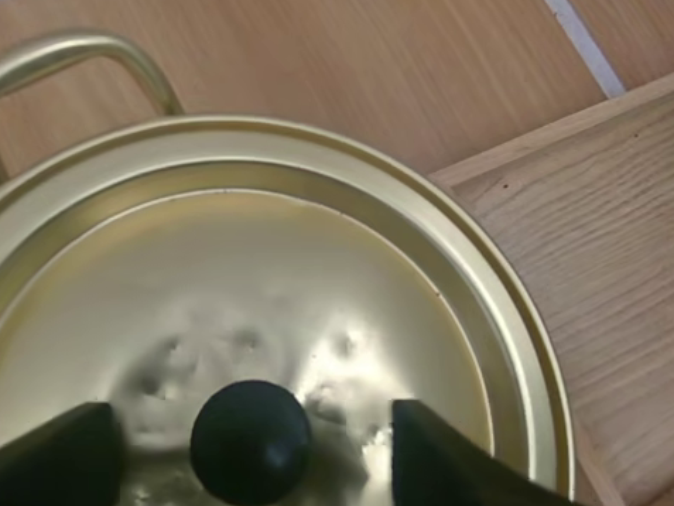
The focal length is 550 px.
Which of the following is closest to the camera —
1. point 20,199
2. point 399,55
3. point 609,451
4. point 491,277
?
point 20,199

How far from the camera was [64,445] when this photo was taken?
96 mm

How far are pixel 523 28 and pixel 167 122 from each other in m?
0.21

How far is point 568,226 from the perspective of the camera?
0.796ft

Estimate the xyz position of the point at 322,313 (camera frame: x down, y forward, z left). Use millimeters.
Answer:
(16, 143, 4)

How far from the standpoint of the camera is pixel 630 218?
251 millimetres

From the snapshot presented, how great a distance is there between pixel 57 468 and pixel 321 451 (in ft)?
0.19

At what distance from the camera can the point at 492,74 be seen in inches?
10.59

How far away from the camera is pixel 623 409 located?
0.22 meters

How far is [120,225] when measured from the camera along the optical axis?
140 mm

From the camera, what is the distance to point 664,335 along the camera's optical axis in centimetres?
23.7

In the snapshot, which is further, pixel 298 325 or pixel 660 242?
pixel 660 242

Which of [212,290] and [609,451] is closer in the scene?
[212,290]

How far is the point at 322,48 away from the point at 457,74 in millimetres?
64

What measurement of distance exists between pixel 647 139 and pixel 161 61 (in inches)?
8.80

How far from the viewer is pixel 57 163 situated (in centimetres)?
13.4

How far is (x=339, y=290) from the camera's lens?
0.481 feet

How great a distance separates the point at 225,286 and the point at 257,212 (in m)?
0.02

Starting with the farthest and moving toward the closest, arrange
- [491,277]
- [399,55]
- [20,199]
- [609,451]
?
1. [399,55]
2. [609,451]
3. [491,277]
4. [20,199]

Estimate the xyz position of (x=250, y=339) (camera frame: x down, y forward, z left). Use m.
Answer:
(0.022, 0.135, 0.022)

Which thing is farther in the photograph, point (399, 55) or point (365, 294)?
point (399, 55)

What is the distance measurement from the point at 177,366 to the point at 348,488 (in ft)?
0.17

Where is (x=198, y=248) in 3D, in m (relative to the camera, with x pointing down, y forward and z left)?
(-0.001, 0.143, 0.036)
